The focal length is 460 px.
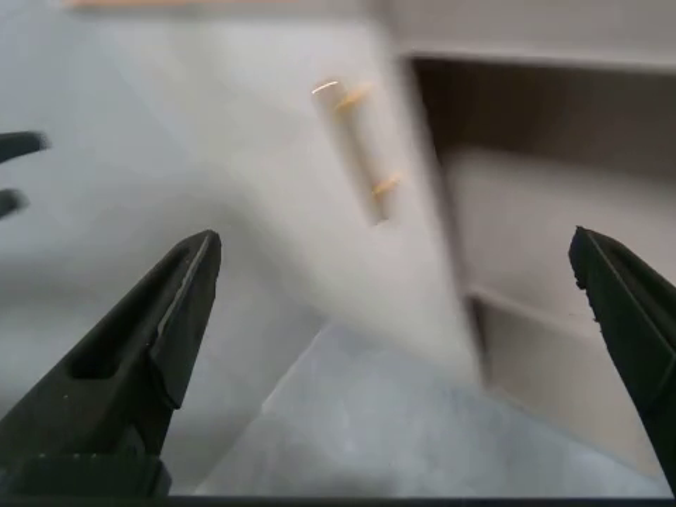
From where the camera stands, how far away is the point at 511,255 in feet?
1.665

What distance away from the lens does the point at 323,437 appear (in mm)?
939

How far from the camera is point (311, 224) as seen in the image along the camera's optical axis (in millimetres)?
626

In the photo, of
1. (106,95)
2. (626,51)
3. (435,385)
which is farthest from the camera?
(435,385)

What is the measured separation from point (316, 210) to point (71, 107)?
317mm

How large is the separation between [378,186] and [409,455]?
0.611 meters

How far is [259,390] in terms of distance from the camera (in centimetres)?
101.5

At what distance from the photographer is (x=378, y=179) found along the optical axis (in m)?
0.427

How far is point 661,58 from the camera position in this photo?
0.194 m

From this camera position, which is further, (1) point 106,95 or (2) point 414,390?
(2) point 414,390

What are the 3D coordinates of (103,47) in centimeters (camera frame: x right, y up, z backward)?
(-27.8, 24.6, -56.1)

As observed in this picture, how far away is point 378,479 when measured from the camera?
0.849 meters

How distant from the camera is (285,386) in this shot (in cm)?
103.8

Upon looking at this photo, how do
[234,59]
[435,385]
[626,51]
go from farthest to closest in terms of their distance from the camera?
[435,385], [234,59], [626,51]

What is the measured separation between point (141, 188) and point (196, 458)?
571mm

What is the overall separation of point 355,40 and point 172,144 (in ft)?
1.563

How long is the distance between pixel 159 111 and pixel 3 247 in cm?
26.2

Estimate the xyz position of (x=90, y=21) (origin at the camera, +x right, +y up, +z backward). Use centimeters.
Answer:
(-27.6, 26.0, -52.9)

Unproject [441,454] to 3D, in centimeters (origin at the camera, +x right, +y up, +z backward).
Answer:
(18.9, -36.6, -83.0)

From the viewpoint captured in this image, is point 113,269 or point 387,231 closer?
point 387,231

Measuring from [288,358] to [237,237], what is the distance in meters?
0.342

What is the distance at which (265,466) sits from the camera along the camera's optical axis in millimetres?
959
